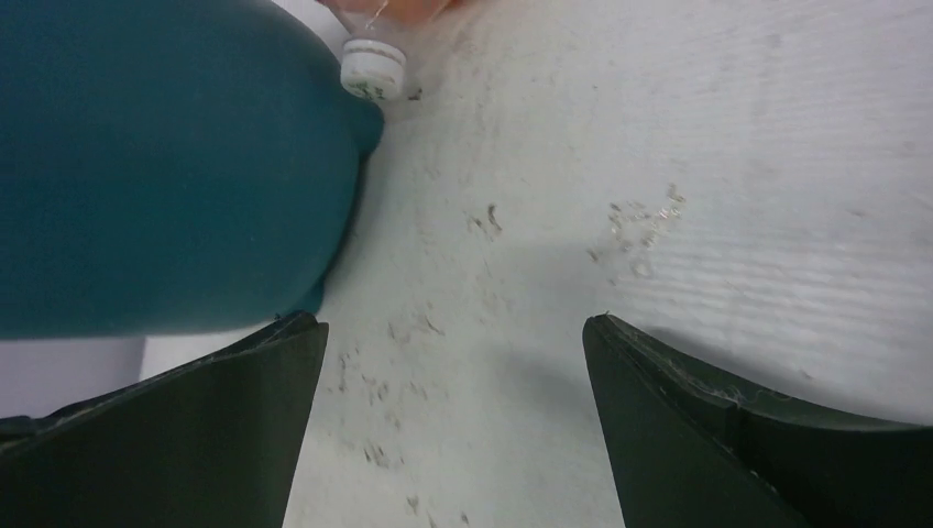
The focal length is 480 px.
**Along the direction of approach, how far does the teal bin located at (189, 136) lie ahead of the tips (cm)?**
8.3

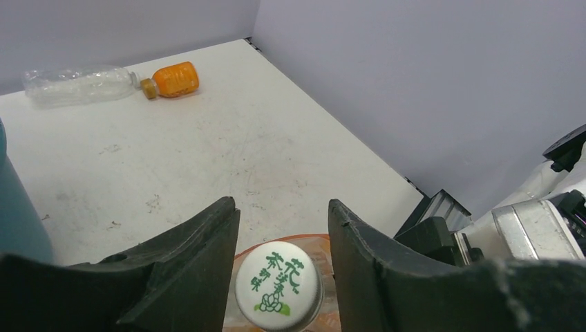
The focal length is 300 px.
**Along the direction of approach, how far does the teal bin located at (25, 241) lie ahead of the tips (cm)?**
4.4

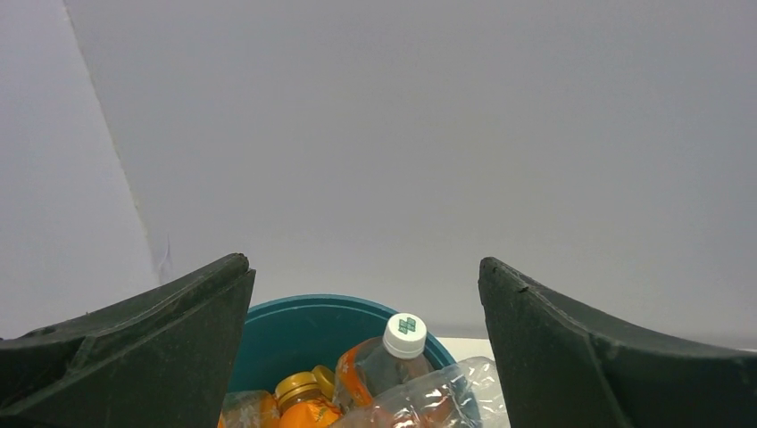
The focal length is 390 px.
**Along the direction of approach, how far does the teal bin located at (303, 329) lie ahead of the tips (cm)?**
7.1

